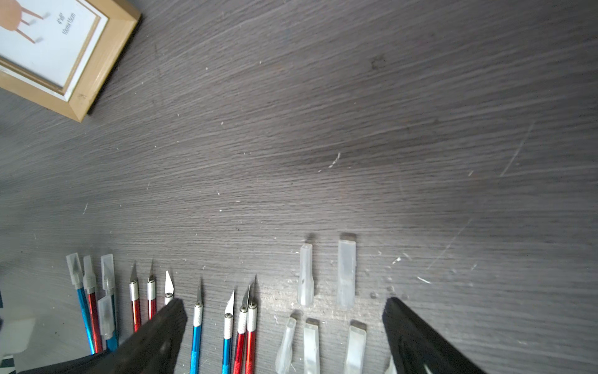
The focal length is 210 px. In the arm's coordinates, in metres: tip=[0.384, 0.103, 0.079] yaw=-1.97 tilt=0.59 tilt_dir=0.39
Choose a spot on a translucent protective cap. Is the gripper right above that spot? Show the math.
Translucent protective cap: pixel (306, 278)
Where the gripper would land: (329, 256)
Offset right in the image ≈ -0.016 m
Offset up in the image ≈ -0.016 m
Image right, in the arm's axes = (cos(yaw), sin(yaw)) = (cos(-1.97), sin(-1.97)) = (-0.389, -0.921)
Image up, in the arm's axes = (-sin(yaw), cos(yaw)) = (0.921, -0.389)
Move = offset right × image right + offset up × image up = -0.016 × (-0.389, -0.921) + (-0.016) × (0.921, -0.389) = (-0.009, 0.021) m
Goal = tip + move = (0.384, 0.103) + (-0.009, 0.021) = (0.375, 0.124) m
Distance to move = √((-0.009)² + 0.021²) = 0.023 m
Lined up (within 0.02 m)? 0.023 ≥ 0.02, so no
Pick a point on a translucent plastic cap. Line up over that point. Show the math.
Translucent plastic cap: pixel (104, 303)
Where the gripper would land: (329, 256)
Offset right in the image ≈ -0.296 m
Offset up in the image ≈ -0.102 m
Image right, in the arm's axes = (cos(yaw), sin(yaw)) = (cos(-1.97), sin(-1.97)) = (-0.389, -0.921)
Image up, in the arm's axes = (-sin(yaw), cos(yaw)) = (0.921, -0.389)
Move = offset right × image right + offset up × image up = -0.296 × (-0.389, -0.921) + (-0.102) × (0.921, -0.389) = (0.021, 0.312) m
Goal = tip + move = (0.384, 0.103) + (0.021, 0.312) = (0.405, 0.415) m
Distance to move = √(0.021² + 0.312²) = 0.313 m
Lined up before the move (within 0.02 m)? 0.313 ≥ 0.02, so no
